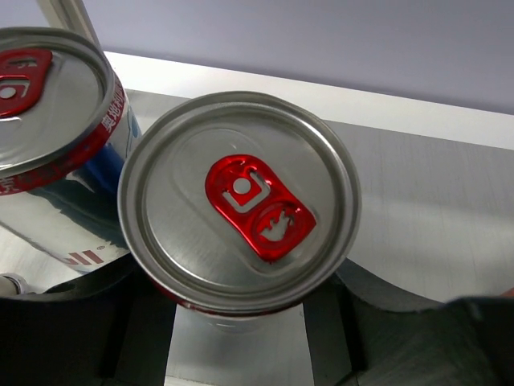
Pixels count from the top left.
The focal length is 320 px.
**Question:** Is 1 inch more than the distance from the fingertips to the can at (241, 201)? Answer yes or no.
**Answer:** no

